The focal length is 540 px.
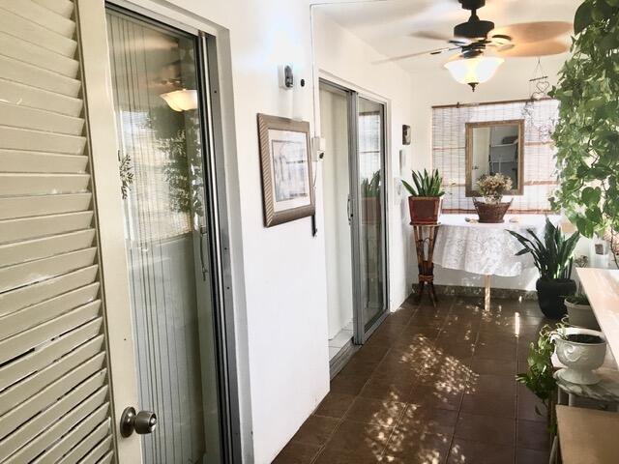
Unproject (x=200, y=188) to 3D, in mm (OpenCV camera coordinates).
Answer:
(-442, -179, 2184)

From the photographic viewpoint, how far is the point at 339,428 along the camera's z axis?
289 cm

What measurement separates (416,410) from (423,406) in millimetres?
66

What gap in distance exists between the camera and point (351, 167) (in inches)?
160

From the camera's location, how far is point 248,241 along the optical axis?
2320mm

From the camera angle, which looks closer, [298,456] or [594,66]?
[594,66]

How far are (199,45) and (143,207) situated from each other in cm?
74

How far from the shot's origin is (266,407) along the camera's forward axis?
8.23ft

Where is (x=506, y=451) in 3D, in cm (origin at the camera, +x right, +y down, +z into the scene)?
(95, 107, 261)

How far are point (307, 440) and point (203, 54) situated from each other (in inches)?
76.3

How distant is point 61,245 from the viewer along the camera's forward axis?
3.19 feet

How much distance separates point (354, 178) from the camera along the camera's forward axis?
13.3 ft

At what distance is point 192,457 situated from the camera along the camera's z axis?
2.18 m

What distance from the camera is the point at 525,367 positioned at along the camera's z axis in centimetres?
363

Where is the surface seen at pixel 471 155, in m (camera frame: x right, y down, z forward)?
(1.65, -0.78, 5.48)

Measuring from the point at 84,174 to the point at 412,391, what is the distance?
2753 millimetres

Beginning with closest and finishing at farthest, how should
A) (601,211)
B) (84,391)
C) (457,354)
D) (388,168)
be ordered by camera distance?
(84,391)
(601,211)
(457,354)
(388,168)

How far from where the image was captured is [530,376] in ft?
8.19

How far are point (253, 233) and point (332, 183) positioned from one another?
175cm

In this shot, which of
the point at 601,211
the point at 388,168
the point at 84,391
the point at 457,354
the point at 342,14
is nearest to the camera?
the point at 84,391

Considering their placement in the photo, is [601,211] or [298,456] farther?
[298,456]

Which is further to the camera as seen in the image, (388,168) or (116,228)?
(388,168)

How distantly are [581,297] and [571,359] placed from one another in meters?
1.13
